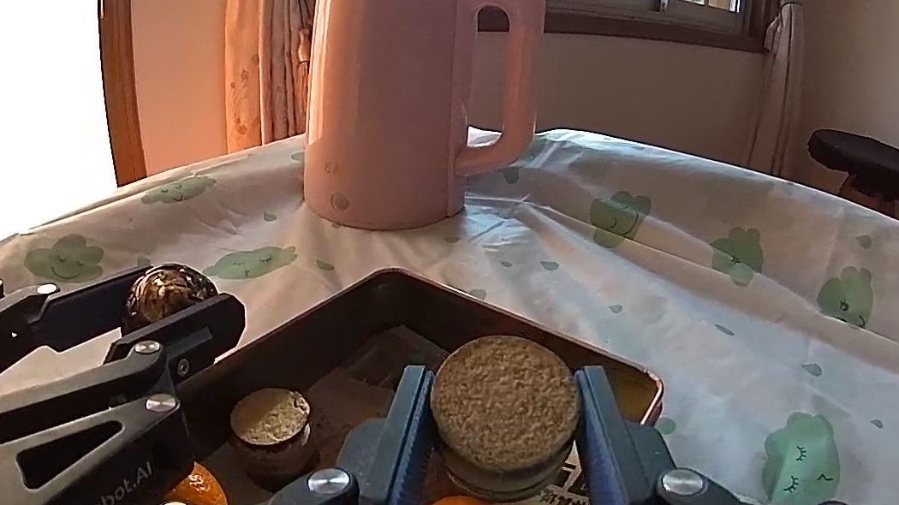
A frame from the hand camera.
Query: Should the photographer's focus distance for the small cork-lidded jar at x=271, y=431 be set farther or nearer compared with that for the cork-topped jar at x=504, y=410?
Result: farther
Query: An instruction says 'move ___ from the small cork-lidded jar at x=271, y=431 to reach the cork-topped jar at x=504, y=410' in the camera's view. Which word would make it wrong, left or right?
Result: left
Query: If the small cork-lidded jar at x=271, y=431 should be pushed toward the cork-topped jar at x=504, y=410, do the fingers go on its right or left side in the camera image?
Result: left
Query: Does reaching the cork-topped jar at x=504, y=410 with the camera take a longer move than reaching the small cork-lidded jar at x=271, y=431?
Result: no
